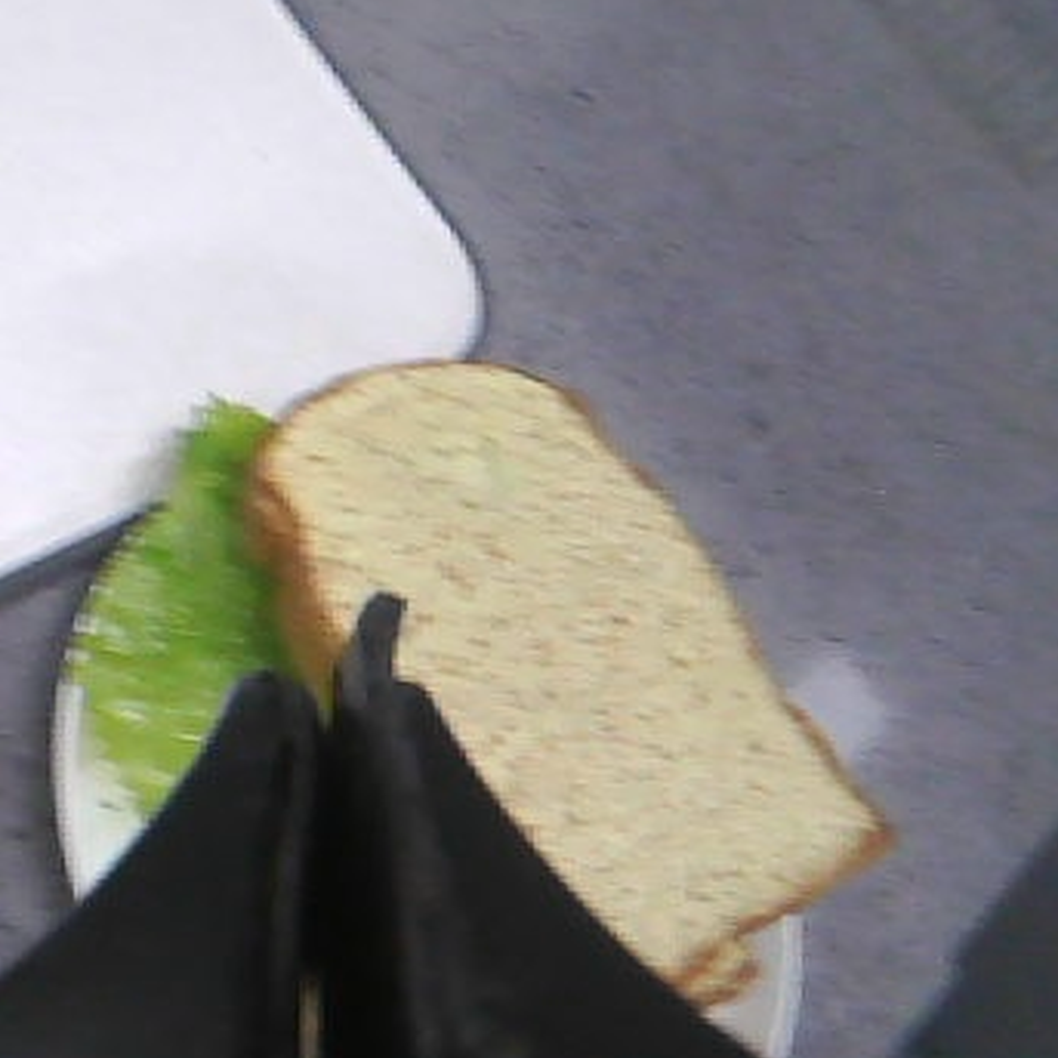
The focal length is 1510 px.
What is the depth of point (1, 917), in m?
0.309
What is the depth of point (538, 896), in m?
0.088
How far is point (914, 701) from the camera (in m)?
0.455
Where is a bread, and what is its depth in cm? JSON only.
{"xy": [584, 652], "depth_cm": 32.9}
